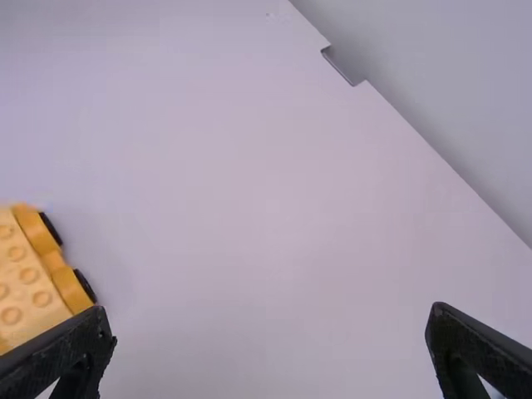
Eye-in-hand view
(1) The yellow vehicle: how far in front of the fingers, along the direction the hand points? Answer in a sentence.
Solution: Moving straight along its axis, the tool tip reaches the level of the yellow vehicle after 7.5 cm.
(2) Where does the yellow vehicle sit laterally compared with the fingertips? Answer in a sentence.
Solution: Laterally, the yellow vehicle lies away from the gripper tips by 13.0 cm left.
